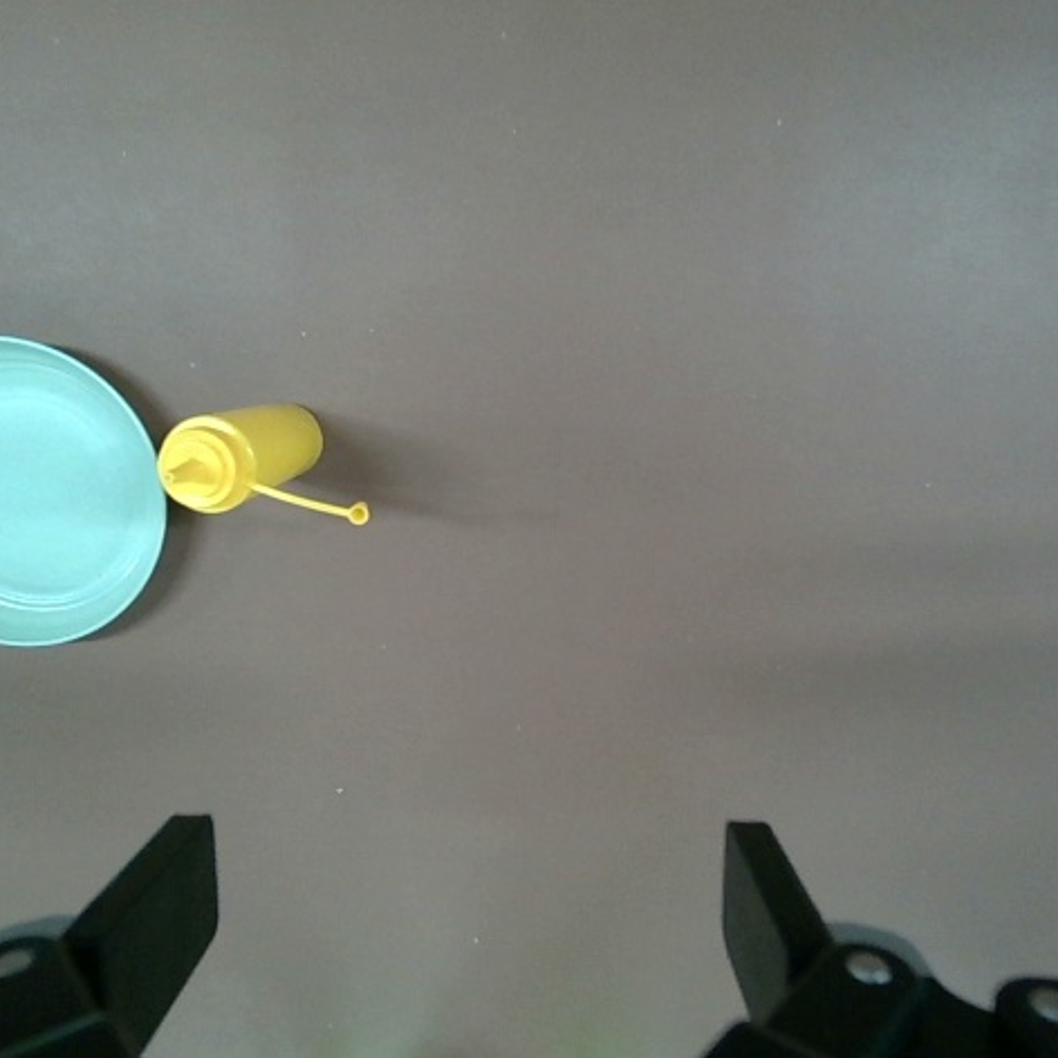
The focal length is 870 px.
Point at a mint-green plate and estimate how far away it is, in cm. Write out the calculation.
Pixel: (7, 498)
Edges: (8, 339), (8, 644)
Span in pixels = 644 - 339 = 305 px
Real span: about 19.6 cm
Distance = focal length * real span / span in pixels = 870 * 19.6 / 305 = 55.9 cm
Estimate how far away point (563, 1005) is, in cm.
64.0
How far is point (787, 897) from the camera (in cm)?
12.0
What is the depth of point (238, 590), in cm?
57.8
